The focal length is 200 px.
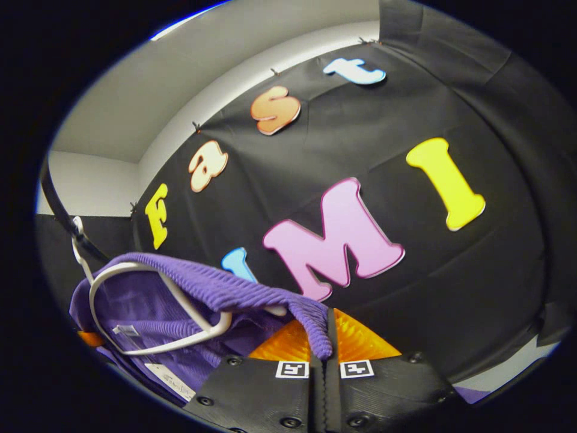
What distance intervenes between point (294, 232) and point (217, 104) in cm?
141.8

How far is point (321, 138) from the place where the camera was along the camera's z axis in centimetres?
54.4

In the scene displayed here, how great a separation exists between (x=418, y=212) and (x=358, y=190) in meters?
0.164

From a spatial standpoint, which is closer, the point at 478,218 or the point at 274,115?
the point at 478,218

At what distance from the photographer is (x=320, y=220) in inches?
19.14

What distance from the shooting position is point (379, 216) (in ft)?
1.405

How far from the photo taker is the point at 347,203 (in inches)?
18.11

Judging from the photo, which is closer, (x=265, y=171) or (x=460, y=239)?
(x=460, y=239)

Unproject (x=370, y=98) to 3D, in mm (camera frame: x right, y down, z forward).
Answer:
(252, -458, 495)

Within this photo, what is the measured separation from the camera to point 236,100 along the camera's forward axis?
2.451ft

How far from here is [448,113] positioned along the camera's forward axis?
0.369m

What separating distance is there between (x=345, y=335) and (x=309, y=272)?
40.4 centimetres

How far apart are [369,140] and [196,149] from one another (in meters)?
0.745

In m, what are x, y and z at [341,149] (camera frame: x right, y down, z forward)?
(0.144, -0.220, 0.508)

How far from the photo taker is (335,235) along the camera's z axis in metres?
0.464

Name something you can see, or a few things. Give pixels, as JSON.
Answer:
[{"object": "purple garment", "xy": [201, 285]}]

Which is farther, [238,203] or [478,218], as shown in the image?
[238,203]

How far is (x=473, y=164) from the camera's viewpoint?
1.074ft
